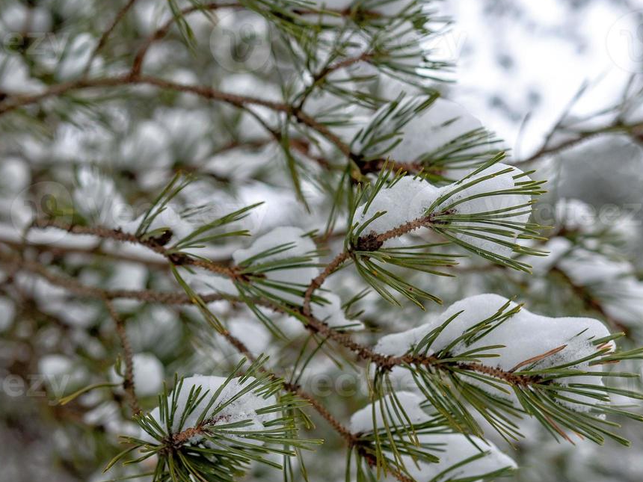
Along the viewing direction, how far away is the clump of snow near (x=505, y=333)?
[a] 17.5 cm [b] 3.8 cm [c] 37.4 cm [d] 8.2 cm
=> [c]
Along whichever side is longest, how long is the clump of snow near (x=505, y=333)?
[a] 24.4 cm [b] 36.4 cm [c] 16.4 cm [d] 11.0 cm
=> [d]
